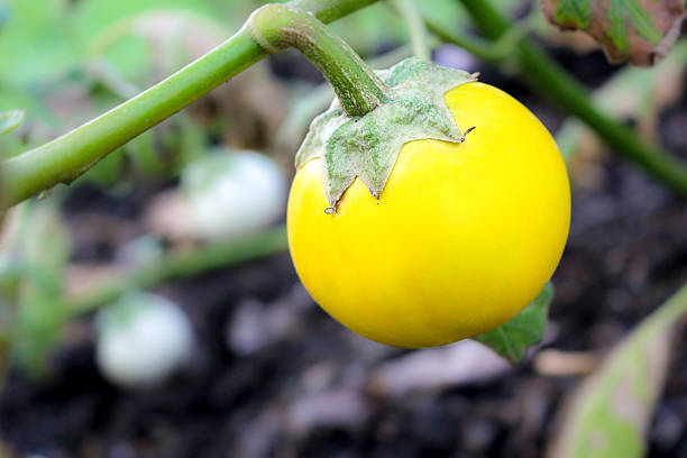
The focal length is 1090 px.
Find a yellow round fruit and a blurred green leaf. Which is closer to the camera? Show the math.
Yellow round fruit: pixel (438, 228), depth ≈ 16.9 cm
Blurred green leaf: pixel (521, 329), depth ≈ 20.6 cm
Depths: 16.9 < 20.6
Answer: yellow round fruit
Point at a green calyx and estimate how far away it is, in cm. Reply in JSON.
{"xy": [384, 127], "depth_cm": 17.9}
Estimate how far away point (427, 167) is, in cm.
17.1
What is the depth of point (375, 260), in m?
0.172
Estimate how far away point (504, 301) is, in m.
0.175
